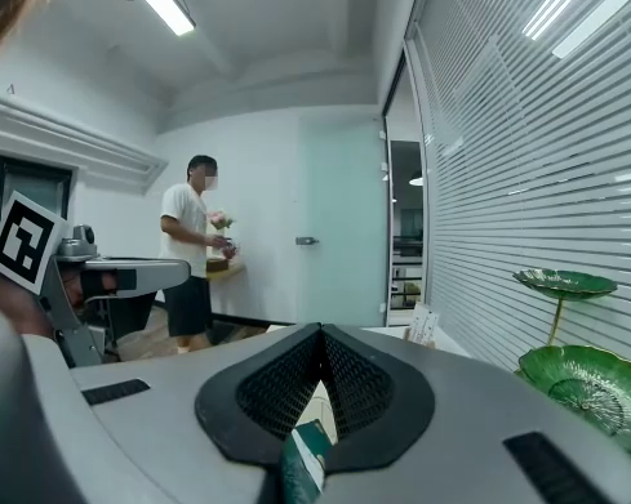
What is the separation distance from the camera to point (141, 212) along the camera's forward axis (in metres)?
2.28

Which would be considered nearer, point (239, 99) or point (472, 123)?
point (472, 123)

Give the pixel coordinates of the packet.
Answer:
(302,469)

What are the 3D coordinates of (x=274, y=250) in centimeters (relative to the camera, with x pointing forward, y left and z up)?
(206.8, 44.2, 1.0)

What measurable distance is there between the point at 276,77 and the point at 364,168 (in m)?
1.74

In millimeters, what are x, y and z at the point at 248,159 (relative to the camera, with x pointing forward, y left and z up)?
(2006, 778, 1046)

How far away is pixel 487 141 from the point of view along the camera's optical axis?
440 millimetres

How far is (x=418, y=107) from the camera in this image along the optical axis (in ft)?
2.75

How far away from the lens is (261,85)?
6.429 feet

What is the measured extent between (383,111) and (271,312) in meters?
2.53

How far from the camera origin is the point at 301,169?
6.299 ft

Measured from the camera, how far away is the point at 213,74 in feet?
6.61

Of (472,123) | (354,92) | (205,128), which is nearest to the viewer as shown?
(472,123)

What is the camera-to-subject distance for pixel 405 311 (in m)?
2.26

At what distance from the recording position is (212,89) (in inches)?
80.74

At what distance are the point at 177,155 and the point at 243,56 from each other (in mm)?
1685

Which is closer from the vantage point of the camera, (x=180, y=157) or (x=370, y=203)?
(x=370, y=203)

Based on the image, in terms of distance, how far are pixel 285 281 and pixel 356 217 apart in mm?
1004
